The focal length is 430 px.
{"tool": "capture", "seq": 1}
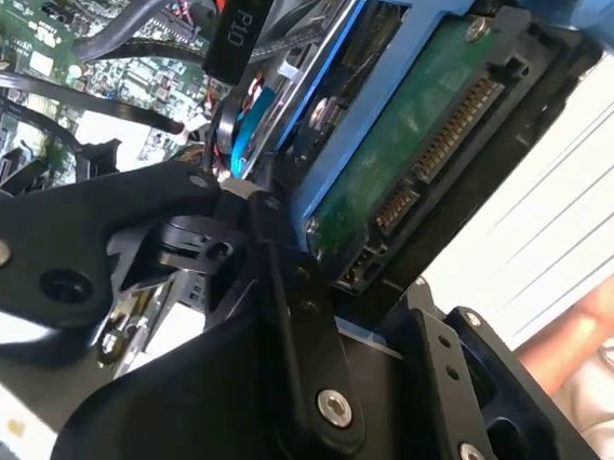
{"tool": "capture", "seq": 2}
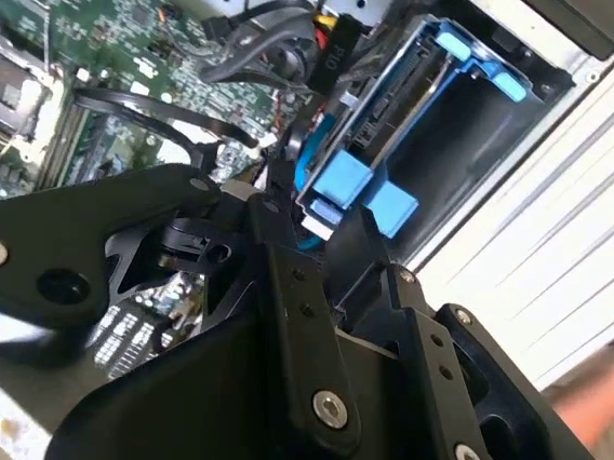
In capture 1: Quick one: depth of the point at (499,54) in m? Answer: Around 0.082 m
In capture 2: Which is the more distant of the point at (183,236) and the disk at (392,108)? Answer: The disk at (392,108)
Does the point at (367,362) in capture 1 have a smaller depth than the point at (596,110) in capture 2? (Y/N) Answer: Y
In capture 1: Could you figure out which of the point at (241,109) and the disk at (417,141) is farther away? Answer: The point at (241,109)
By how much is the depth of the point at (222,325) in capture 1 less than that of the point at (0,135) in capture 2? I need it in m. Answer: 0.297 m
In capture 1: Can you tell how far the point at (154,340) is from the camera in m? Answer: Around 0.228 m
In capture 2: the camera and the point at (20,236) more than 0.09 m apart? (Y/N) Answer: N
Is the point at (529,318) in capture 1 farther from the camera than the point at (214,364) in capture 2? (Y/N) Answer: Y
